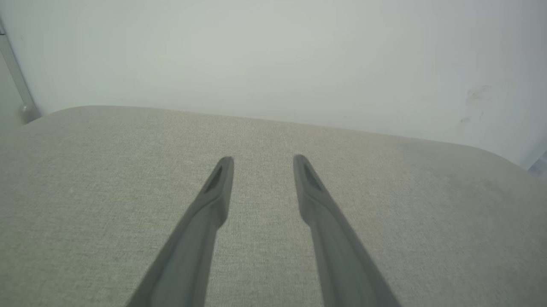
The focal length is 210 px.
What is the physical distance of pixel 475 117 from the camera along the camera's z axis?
71.5 cm

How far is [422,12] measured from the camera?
531mm

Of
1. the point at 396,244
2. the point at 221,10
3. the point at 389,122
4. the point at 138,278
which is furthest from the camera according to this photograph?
the point at 389,122

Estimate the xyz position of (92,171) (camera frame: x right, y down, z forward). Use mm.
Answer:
(-219, 30, 248)

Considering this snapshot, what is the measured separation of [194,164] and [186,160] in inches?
0.62

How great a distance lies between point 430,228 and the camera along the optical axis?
0.821 feet

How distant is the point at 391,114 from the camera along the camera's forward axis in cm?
68.1

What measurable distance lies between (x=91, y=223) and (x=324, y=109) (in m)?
0.599

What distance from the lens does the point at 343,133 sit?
0.449 meters

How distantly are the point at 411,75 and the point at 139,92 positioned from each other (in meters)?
0.805

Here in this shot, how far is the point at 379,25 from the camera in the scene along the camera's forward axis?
0.543m

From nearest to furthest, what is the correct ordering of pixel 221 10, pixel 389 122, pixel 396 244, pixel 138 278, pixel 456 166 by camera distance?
pixel 138 278
pixel 396 244
pixel 456 166
pixel 221 10
pixel 389 122

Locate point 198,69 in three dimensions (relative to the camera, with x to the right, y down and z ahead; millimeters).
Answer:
(-203, -214, 574)

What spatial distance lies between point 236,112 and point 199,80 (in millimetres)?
134

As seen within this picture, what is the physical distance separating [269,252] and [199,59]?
0.531 metres

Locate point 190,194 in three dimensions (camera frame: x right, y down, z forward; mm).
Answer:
(-94, 55, 239)

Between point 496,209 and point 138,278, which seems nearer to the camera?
point 138,278

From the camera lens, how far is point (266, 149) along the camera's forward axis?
1.130 ft

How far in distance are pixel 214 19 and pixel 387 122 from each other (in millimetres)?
605

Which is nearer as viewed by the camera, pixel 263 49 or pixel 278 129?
pixel 278 129

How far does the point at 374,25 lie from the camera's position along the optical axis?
1.777 feet

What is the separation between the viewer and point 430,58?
59.6 cm
